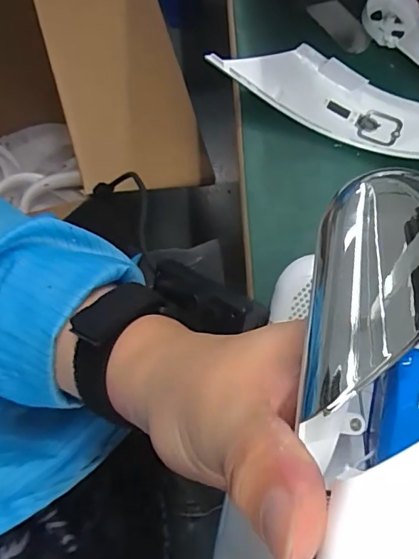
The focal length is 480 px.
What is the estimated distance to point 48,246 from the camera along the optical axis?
0.906 ft

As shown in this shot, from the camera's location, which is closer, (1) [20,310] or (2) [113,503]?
(1) [20,310]

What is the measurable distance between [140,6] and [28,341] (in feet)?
2.607

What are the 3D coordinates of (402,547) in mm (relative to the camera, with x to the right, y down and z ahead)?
(44, 60, 104)

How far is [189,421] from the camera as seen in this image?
159 millimetres

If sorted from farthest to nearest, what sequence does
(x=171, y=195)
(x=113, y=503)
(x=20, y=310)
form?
(x=171, y=195) > (x=113, y=503) > (x=20, y=310)

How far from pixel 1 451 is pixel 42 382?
0.207 feet

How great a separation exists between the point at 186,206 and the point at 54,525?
52.4 cm

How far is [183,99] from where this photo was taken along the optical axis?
764 mm

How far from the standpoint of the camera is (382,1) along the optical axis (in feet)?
1.128

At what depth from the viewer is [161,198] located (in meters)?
0.729

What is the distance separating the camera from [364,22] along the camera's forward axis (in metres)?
0.343

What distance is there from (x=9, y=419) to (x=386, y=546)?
25.9 centimetres

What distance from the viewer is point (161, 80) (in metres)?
0.758

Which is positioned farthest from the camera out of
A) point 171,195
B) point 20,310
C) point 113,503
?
point 171,195

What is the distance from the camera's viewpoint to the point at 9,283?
0.829 feet

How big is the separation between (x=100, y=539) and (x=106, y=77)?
710 millimetres

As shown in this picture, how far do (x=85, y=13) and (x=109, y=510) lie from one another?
2.682 ft

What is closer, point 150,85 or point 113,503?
point 113,503

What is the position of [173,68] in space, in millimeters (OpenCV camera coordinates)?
(-50, -324, 750)

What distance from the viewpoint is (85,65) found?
839 mm

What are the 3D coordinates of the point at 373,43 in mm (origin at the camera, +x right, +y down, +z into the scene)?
(123, -175, 344)
